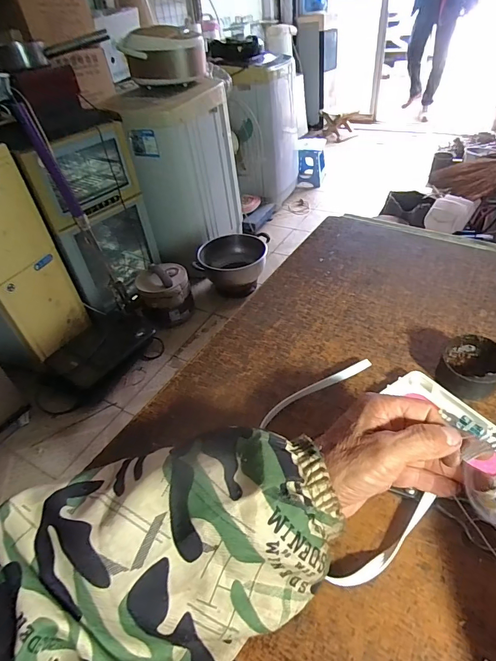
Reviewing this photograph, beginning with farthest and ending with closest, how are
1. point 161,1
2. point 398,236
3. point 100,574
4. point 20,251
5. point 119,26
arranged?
point 161,1, point 119,26, point 20,251, point 398,236, point 100,574

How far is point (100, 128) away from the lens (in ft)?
4.35

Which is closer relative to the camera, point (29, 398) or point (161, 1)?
point (29, 398)

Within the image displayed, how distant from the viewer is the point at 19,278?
3.816ft

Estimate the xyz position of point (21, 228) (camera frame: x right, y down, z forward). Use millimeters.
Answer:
(-667, -302, 1134)

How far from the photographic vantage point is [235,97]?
192.6 centimetres

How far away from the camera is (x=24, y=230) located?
3.765 ft

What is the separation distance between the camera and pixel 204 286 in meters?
1.85

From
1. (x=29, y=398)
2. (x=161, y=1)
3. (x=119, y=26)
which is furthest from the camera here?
(x=161, y=1)

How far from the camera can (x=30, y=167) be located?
1144 millimetres

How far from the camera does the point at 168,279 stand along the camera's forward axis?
4.966ft

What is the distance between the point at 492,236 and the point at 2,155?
183.0 centimetres

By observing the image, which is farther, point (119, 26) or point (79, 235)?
point (119, 26)

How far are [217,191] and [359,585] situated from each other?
172.5 cm

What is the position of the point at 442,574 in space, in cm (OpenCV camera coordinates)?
(14.4, 18.0, 28.5)

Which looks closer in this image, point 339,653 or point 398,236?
point 339,653

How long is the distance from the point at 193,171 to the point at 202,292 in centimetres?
55.3

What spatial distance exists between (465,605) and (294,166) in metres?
2.55

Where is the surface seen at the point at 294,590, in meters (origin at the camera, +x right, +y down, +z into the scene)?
(0.031, 0.168, 0.252)

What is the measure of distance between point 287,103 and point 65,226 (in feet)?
5.39

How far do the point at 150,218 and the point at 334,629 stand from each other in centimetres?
157.6

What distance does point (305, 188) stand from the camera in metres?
2.54

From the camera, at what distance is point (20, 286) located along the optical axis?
117.3 centimetres
